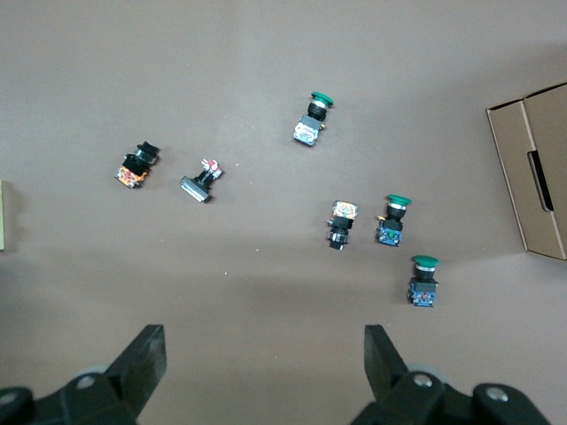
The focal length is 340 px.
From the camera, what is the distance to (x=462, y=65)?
538 mm

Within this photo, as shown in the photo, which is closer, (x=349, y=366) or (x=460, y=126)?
(x=460, y=126)

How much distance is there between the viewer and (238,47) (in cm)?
54.7

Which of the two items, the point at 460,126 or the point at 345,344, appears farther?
the point at 345,344

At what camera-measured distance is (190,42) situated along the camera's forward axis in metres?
0.549

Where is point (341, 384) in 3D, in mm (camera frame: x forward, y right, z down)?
(590, 96, 296)

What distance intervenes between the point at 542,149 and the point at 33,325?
849mm

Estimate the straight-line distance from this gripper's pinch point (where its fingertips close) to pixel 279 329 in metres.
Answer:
0.444

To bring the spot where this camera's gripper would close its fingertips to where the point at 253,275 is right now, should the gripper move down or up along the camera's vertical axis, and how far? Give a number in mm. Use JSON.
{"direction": "down", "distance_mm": 45}

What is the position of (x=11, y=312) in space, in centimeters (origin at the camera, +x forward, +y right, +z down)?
(59.8, -48.2, 17.5)

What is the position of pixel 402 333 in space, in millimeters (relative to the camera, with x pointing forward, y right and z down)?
(578, 198, 203)

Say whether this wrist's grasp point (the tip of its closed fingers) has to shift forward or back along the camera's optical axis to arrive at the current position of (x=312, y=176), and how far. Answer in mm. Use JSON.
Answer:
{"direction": "forward", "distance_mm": 397}

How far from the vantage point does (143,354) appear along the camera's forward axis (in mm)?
133

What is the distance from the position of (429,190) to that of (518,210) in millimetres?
143

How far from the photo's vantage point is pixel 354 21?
53.8 centimetres

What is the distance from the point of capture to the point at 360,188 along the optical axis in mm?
560

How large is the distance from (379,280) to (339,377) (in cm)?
18.4

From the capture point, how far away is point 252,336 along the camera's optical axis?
0.588 m

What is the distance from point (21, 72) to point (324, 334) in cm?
66.9

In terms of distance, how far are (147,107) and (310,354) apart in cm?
49.7

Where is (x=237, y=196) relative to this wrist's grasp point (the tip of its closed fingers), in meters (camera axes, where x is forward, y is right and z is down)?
(0.404, -0.068, -0.089)

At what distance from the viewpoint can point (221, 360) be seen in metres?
0.594

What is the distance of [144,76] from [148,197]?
0.651 ft

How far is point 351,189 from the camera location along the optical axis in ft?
1.840
